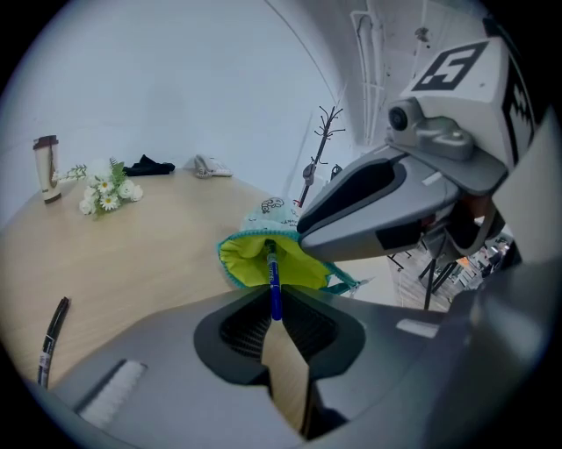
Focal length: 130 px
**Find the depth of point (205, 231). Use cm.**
23.0

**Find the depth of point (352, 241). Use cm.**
6.6

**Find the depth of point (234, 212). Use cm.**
33.3

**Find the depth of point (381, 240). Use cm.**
5.8

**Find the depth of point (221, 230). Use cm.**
25.1

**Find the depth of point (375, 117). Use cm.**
247.0

